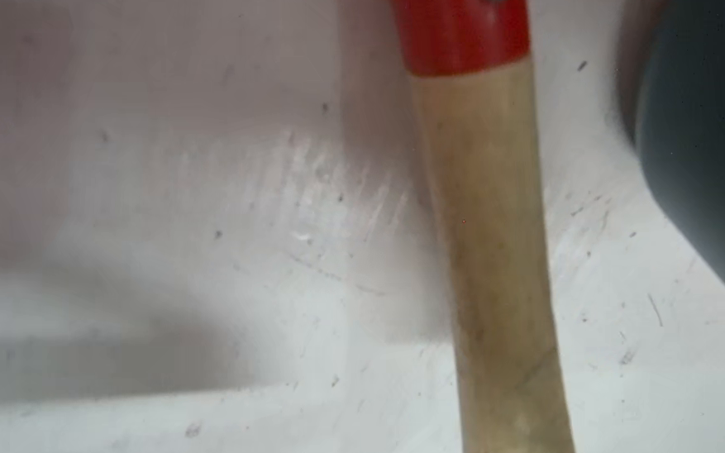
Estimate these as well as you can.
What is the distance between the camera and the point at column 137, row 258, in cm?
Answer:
Approximately 9 centimetres.
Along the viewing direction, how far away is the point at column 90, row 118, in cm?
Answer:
The depth is 8 centimetres.
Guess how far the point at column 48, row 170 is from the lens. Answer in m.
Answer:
I'd estimate 0.08 metres.
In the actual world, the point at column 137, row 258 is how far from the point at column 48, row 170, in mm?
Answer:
18 millimetres
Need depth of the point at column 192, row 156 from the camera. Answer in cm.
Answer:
Roughly 8 centimetres.
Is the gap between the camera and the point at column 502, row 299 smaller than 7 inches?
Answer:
yes
